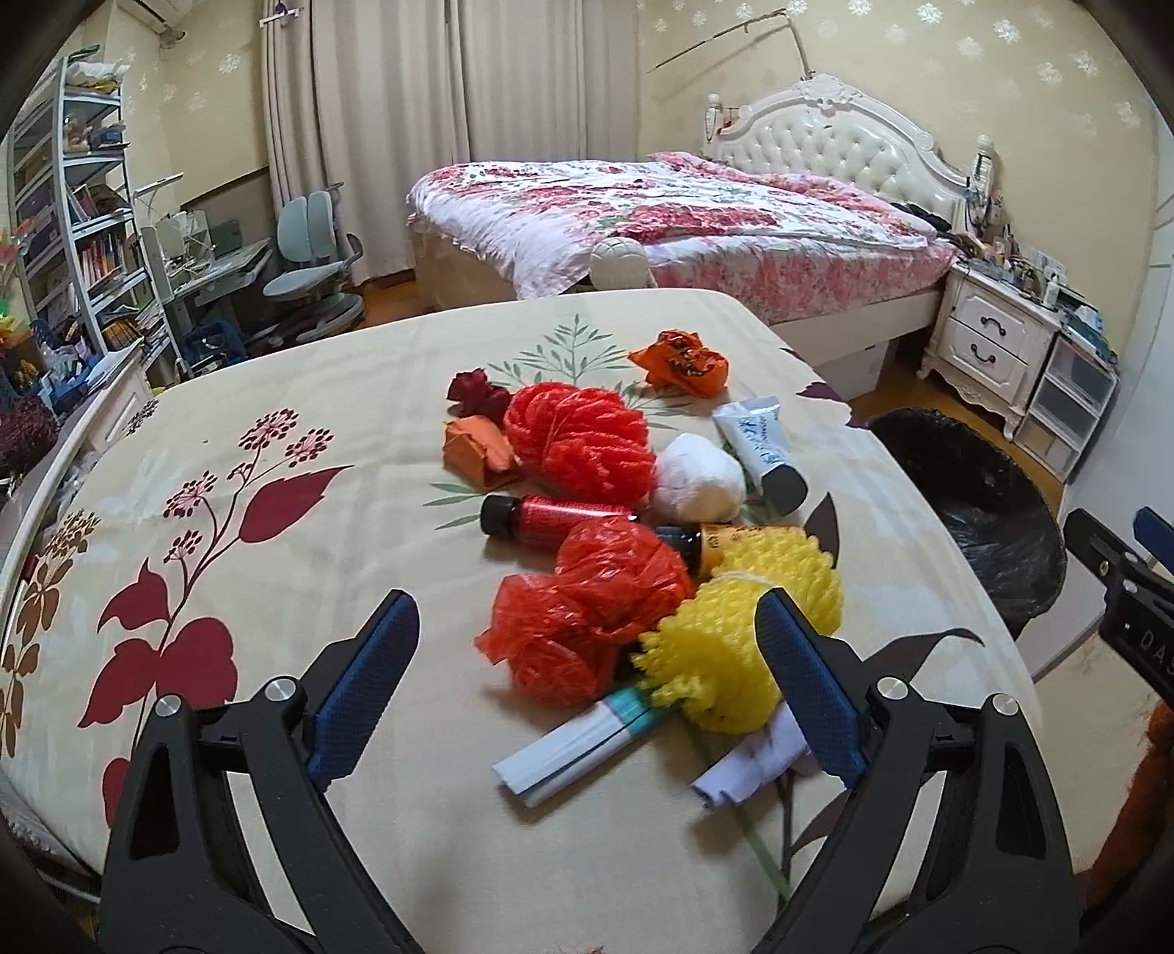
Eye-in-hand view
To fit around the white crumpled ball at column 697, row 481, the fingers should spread 1.5 in.
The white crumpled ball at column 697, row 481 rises 1.5 in from the work surface.
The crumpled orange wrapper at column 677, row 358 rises 1.6 in from the work surface.
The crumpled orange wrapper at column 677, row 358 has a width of 1.4 in.
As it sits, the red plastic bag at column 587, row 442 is 2.0 in tall.
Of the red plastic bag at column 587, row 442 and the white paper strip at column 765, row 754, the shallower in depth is the white paper strip.
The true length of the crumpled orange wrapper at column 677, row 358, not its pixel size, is 2.4 in.
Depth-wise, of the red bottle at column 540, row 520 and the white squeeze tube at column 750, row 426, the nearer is the red bottle.
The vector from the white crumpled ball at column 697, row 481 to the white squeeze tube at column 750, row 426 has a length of 3.0 in.
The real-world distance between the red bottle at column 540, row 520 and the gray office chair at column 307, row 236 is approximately 99.7 in.
